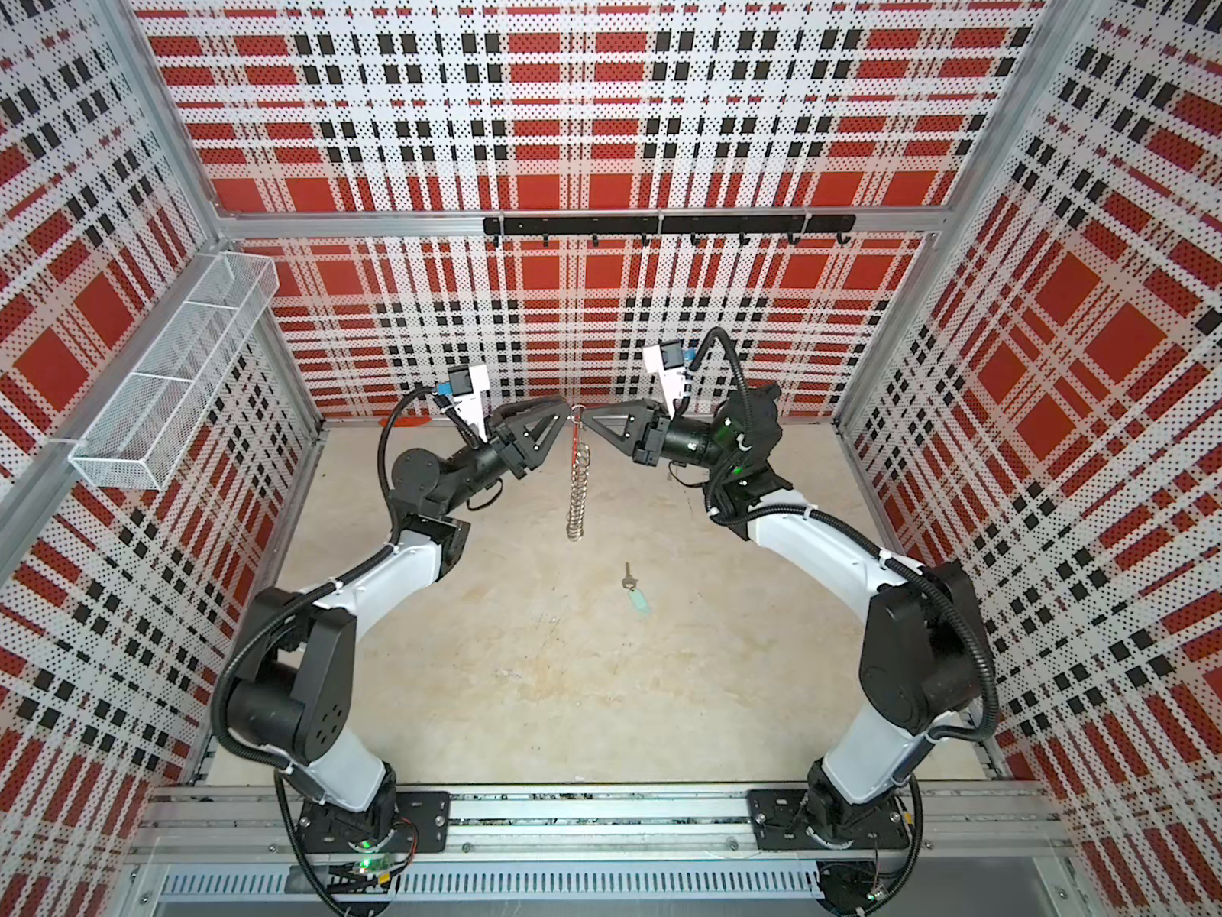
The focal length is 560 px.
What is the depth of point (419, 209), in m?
0.918
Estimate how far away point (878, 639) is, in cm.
48.7
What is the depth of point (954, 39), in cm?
75.0
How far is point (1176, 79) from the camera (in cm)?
60.6
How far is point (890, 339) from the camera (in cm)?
107.8
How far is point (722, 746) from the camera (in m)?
0.821
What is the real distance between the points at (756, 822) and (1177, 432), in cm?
66.3
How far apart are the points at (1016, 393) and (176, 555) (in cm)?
125.9
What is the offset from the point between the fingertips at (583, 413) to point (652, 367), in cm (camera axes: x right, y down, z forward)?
8.1, -5.1, -3.8
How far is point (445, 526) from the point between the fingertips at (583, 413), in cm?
22.2
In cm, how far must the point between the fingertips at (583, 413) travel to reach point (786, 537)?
27.9
